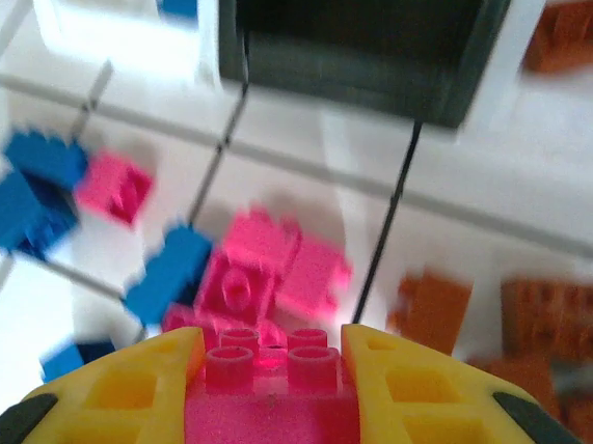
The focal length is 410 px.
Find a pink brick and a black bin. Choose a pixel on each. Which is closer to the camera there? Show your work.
Pink brick: at (271, 390), depth ≈ 7.4 cm
Black bin: at (365, 19), depth ≈ 23.8 cm
Compare the depths: 7.4 < 23.8
Closer: pink brick
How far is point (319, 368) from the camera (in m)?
0.073
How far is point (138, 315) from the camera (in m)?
0.186
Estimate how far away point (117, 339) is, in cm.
21.7
